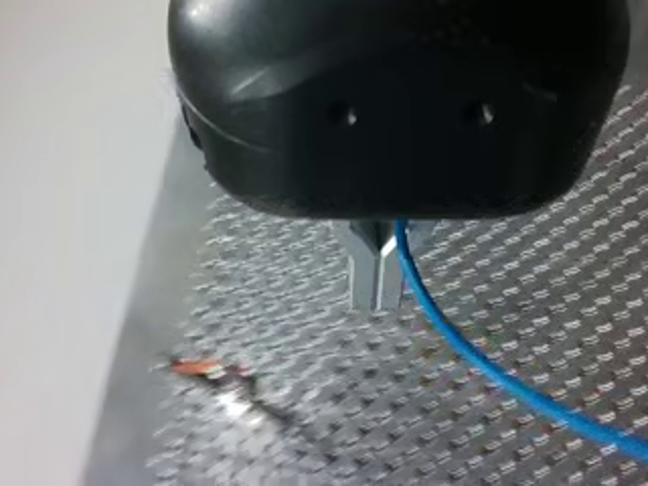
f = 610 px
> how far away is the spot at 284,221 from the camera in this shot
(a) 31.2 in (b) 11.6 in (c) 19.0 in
c
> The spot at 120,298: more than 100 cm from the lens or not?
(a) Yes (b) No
b
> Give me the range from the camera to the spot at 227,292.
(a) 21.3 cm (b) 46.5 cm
b
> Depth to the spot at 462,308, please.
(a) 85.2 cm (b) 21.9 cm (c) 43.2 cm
c
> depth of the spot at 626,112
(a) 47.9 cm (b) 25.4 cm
a
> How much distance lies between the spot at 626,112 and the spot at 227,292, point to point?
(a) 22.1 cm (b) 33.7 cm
b
